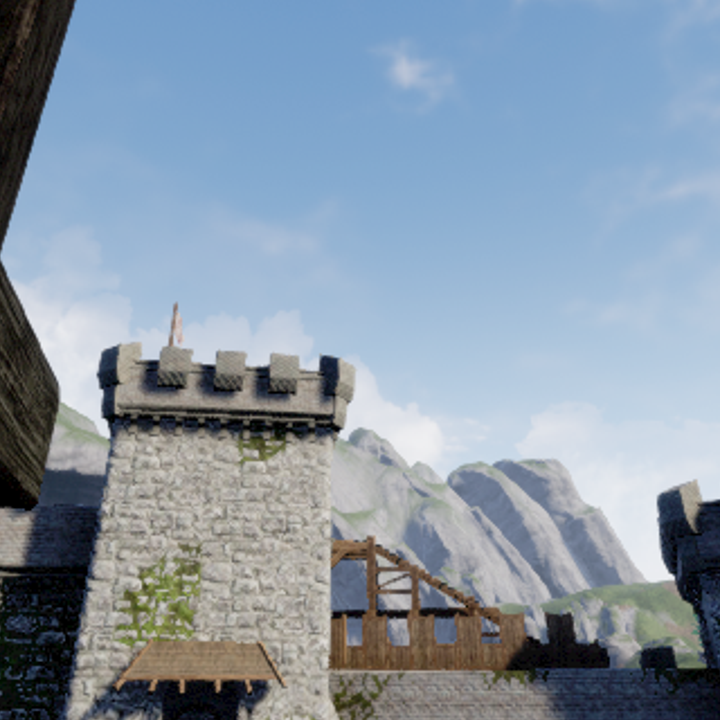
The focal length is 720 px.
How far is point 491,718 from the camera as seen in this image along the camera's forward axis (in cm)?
3158

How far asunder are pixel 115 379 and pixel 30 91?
1282 inches

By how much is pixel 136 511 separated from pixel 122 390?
5.37 meters

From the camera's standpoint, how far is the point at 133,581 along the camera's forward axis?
30.6 metres

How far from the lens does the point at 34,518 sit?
33.2 m

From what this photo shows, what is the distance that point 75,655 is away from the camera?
29319 mm

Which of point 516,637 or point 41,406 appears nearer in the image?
point 41,406

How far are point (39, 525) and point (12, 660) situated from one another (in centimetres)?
524

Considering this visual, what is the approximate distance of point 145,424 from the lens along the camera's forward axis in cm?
3312

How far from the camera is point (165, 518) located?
1249 inches

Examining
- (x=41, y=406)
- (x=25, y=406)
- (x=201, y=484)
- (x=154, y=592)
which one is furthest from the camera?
(x=201, y=484)

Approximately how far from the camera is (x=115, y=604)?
98.9 feet

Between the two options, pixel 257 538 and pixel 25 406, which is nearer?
pixel 25 406

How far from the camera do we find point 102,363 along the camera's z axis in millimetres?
33573

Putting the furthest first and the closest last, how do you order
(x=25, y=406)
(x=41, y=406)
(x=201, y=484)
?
(x=201, y=484) → (x=41, y=406) → (x=25, y=406)

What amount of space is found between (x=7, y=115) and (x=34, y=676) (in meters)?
34.7

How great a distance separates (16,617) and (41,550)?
8.90 feet

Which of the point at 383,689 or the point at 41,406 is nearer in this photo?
the point at 41,406

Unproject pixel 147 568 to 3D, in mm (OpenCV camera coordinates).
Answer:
(-8757, 8265, 30868)

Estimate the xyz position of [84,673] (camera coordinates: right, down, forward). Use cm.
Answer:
(-1048, 1160, 2907)

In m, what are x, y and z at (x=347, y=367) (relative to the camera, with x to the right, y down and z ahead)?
(-0.66, 0.17, 35.33)

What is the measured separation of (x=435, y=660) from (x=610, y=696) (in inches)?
283

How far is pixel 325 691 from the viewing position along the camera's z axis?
30406 millimetres
